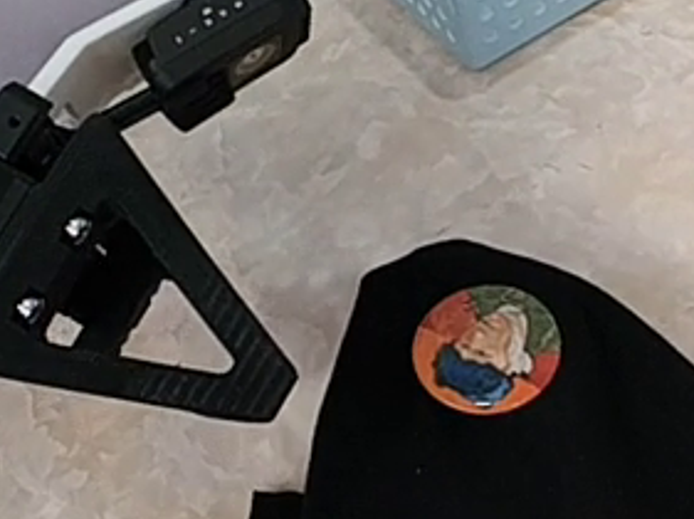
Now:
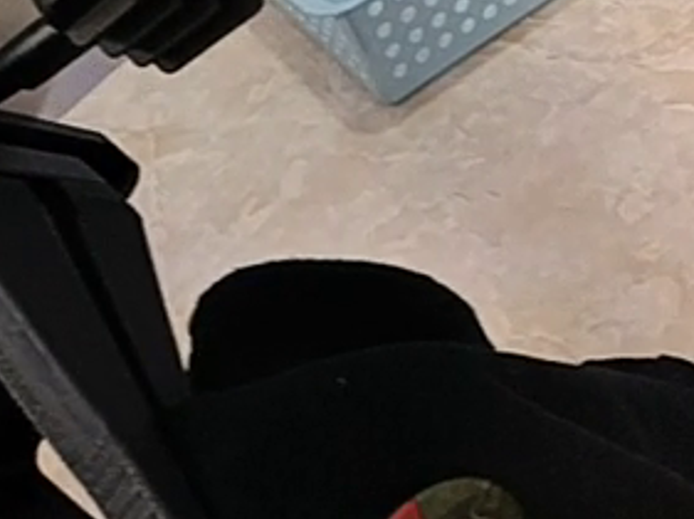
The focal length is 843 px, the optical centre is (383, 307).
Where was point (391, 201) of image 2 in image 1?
[476, 168]
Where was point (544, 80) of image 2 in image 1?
[638, 55]
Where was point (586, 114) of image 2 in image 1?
[682, 93]
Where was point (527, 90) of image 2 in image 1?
[620, 64]
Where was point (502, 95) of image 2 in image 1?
[594, 67]
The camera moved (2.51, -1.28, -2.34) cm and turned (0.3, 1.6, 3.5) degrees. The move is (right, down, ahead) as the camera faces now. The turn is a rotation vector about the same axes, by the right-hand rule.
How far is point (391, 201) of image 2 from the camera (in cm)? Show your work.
Match in image 1: (476, 168)
Lens distortion: small
Without the rotation = (476, 168) rotated by (-0.3, -1.6, -3.5) degrees = (444, 168)
Shift in x = 444 - 391 = 53 px
Pixels from centre = 444 - 383 = 61 px
Depth = (focal length × move right - pixels from centre × move ahead) / shift = (843 × 2.51 - 61 × (-2.34)) / 53 = (2115.93 - (-142.74)) / 53 = 2258.67 / 53 = 42.6 cm
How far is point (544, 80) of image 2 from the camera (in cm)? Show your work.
Match in image 1: (638, 55)
Lens distortion: too large to triangulate
Depth ≈ 42.7 cm
